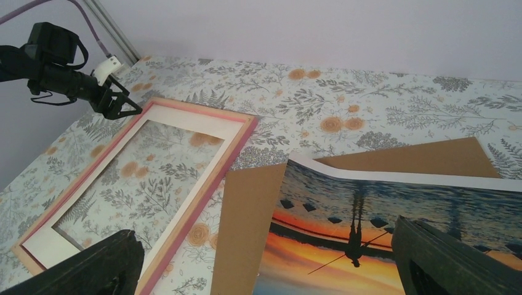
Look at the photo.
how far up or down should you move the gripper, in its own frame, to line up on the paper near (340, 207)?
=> Move the gripper 17.2 cm down.
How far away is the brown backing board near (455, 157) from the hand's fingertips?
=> roughly 40.7 cm
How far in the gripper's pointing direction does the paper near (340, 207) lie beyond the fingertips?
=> 24.7 cm from the fingertips.
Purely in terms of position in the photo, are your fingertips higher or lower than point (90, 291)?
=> In the photo, the fingertips appear higher than point (90, 291).
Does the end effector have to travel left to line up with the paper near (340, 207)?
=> no
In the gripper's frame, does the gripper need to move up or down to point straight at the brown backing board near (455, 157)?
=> Shift down.
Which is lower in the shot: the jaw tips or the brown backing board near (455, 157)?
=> The jaw tips are lower in the shot.
